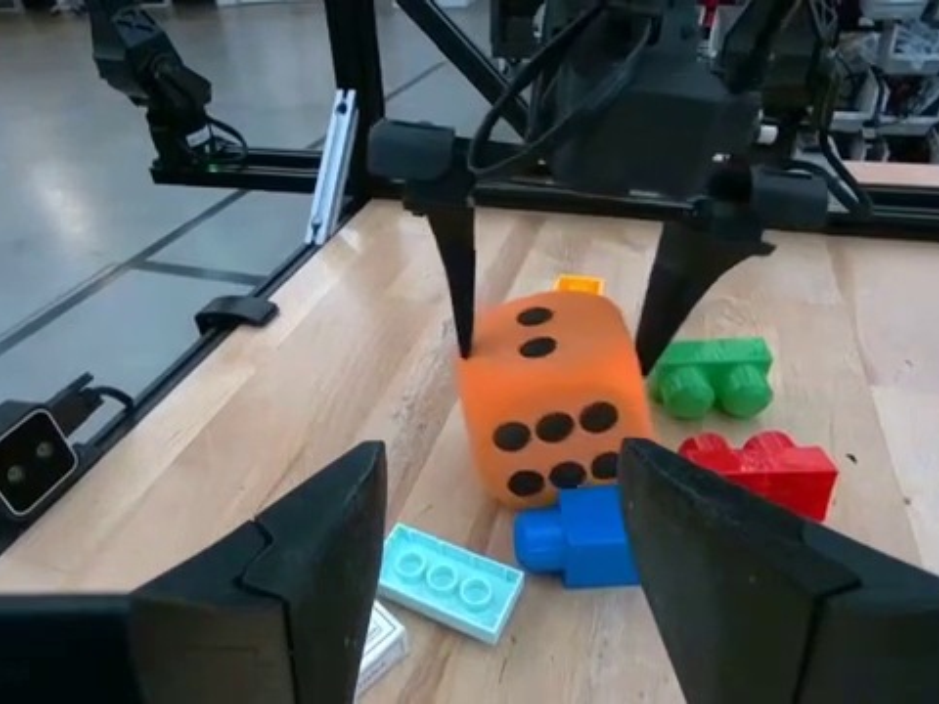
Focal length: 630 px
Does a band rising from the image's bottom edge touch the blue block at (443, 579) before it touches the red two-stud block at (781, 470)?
Yes
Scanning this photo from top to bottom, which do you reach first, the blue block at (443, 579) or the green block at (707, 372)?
The green block
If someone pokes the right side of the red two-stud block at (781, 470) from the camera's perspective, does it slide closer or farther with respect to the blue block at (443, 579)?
Closer
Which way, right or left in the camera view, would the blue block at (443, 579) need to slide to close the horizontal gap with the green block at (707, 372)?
Right
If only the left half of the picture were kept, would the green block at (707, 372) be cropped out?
Yes
